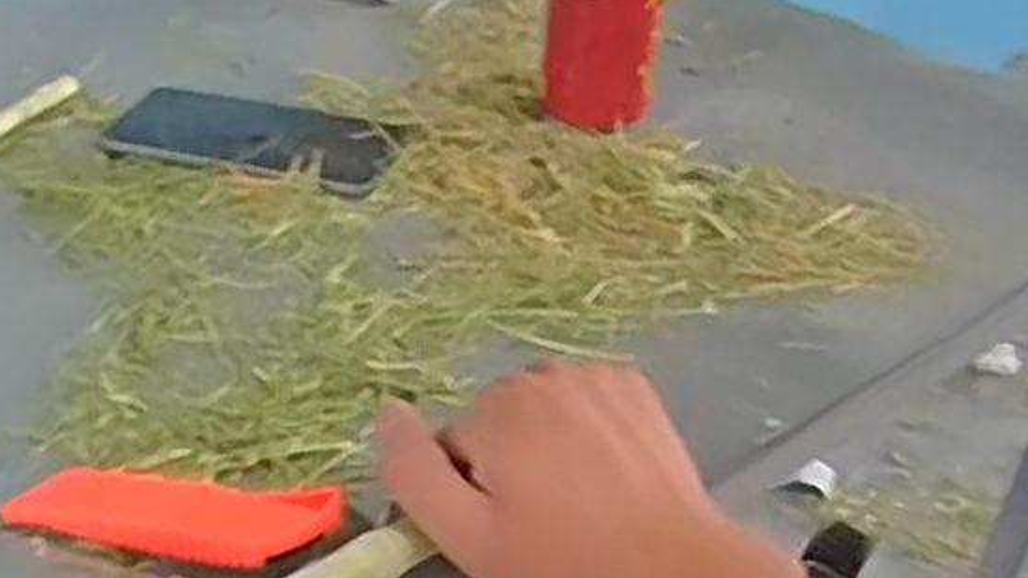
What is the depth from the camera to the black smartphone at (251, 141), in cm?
72.1
